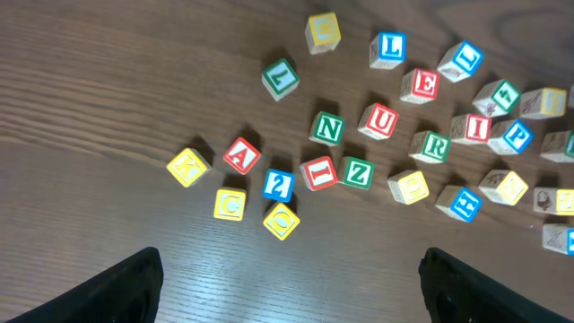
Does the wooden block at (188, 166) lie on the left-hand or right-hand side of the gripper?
left
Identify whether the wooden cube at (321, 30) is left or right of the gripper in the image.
right
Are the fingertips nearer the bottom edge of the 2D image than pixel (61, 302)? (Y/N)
N
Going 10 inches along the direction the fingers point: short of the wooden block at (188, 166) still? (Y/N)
N
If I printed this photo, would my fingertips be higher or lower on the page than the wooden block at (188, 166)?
lower
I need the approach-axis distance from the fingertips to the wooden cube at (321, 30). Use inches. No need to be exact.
~11 inches
